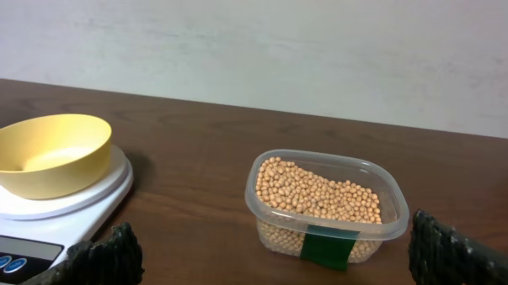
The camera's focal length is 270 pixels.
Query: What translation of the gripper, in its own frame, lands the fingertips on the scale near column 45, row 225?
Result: left 22.1 cm, down 10.9 cm, forward 14.0 cm
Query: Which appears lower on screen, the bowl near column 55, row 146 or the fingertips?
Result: the fingertips
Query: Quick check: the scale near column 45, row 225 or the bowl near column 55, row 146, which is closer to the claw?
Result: the scale
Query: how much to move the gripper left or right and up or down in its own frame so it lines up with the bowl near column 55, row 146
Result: left 26.3 cm, down 6.4 cm
